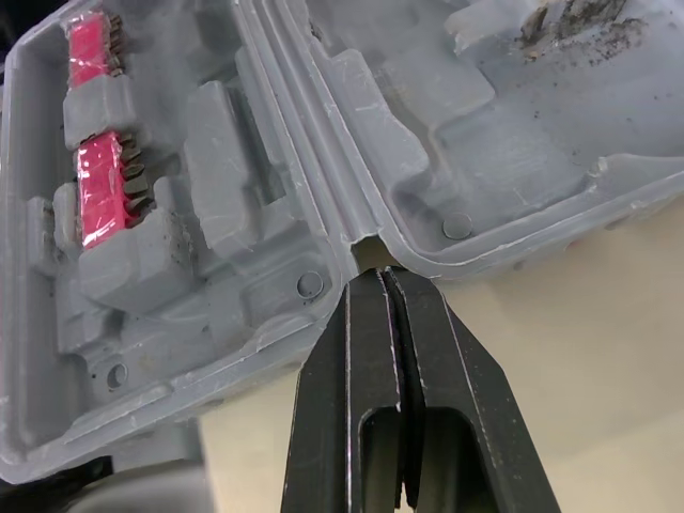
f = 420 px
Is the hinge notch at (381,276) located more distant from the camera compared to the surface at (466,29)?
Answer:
No
